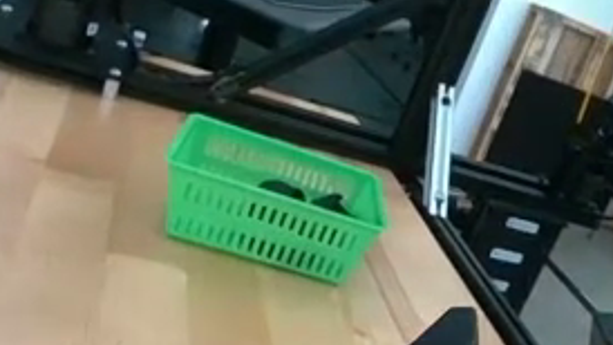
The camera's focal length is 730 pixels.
Operator: How much distance separates the camera from point x=159, y=77 (mm)?
Robot: about 781 millimetres
Operator: Distance from camera: which is greater, point x=486, y=316 or point x=558, y=171?
Robot: point x=558, y=171
Operator: Compute the depth of point x=289, y=209 in camera coordinates. Give it in mm.
Robot: about 516 millimetres
Operator: How far back from the lens is point x=388, y=173 (mm)?
Robot: about 822 millimetres
Operator: What is the distance between the camera and point x=121, y=36 (mm)?
Robot: about 748 millimetres
